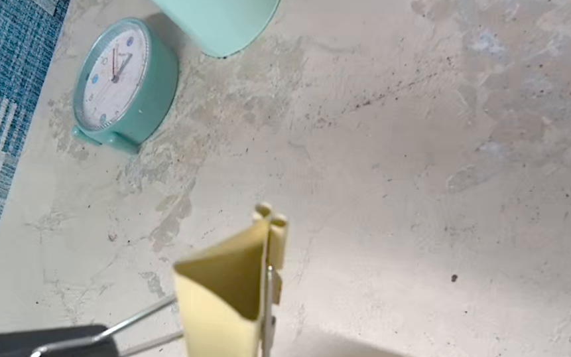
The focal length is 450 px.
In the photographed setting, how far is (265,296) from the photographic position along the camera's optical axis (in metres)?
0.10

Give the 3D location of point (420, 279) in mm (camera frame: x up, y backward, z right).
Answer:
(-63, -289, 87)

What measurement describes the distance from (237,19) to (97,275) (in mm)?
272

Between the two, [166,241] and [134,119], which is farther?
[134,119]

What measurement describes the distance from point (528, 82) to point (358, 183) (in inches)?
4.69

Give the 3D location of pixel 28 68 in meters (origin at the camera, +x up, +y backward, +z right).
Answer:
(0.148, -0.681, -0.386)

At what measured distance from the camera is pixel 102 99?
48.7 centimetres

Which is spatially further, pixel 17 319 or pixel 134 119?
pixel 17 319

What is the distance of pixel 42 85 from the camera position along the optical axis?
63.4cm

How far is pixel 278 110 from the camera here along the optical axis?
40.0 cm

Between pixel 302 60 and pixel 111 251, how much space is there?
0.842ft

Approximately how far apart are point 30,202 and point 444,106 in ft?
1.65

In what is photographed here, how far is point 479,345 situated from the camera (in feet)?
0.85

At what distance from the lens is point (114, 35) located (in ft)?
1.68

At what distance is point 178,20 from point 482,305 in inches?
13.16

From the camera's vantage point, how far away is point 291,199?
362 mm

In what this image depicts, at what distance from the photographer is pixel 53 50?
715mm

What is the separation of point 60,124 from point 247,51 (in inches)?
11.50

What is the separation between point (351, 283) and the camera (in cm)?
31.2

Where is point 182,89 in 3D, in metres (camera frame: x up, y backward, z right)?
(0.081, -0.477, -0.108)

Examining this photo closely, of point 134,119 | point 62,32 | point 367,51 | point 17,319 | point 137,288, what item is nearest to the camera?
point 367,51

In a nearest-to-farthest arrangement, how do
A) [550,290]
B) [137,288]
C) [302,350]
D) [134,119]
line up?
[550,290]
[302,350]
[137,288]
[134,119]

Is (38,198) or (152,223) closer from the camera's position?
(152,223)
